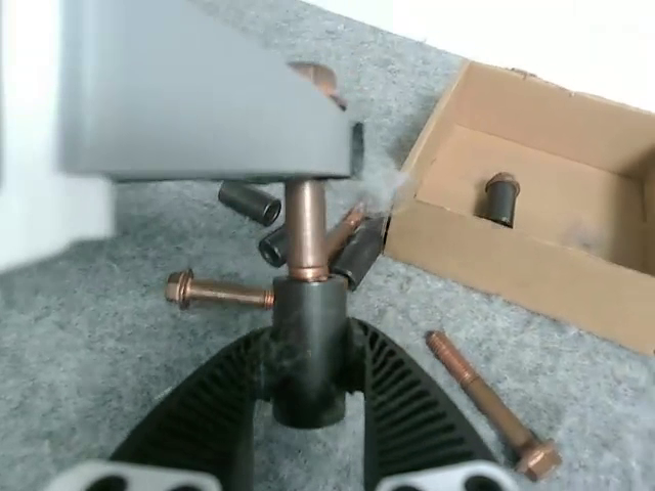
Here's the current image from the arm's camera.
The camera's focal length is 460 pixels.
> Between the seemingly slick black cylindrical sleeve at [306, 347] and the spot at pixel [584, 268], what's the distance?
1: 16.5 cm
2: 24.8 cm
1
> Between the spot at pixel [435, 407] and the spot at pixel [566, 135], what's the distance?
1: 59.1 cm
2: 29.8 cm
2
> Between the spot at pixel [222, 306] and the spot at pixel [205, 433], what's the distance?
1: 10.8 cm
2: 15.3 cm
2
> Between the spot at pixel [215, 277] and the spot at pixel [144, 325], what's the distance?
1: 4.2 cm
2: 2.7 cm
1
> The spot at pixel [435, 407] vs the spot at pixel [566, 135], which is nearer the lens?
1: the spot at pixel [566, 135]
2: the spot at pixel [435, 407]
2
